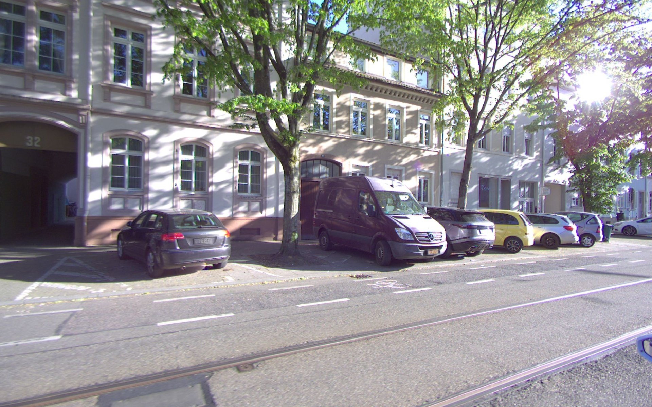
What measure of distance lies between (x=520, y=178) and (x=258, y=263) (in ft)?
69.4

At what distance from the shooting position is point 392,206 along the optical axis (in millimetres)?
11382

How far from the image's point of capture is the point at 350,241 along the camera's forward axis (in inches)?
421

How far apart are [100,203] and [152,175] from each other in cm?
187

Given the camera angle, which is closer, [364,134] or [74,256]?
[74,256]

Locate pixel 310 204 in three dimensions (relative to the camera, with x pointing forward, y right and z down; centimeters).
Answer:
(1552, -85, -6)

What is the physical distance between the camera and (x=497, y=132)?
21728 millimetres

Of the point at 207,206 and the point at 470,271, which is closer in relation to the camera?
the point at 470,271

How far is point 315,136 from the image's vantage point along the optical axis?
15353 mm

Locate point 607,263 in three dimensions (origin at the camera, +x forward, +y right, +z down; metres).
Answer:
(10.04, 8.38, 1.66)

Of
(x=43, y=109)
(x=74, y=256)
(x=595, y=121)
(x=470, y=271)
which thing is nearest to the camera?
(x=470, y=271)

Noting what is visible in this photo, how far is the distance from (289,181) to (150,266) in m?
4.19

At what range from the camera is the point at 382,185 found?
407 inches

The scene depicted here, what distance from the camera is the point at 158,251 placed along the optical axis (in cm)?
699

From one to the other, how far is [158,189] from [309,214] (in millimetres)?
6340

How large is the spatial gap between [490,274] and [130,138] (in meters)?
12.7

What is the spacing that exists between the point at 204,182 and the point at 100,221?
145 inches

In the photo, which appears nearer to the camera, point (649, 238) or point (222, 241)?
point (222, 241)

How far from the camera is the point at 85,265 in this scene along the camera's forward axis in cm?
811

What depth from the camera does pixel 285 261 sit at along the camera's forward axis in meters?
9.26

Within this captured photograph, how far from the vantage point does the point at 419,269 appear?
8.84 m

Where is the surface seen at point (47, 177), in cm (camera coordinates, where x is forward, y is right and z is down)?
(1802, -1518, -148)

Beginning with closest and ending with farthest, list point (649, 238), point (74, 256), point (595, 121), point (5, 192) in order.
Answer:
point (74, 256)
point (5, 192)
point (595, 121)
point (649, 238)
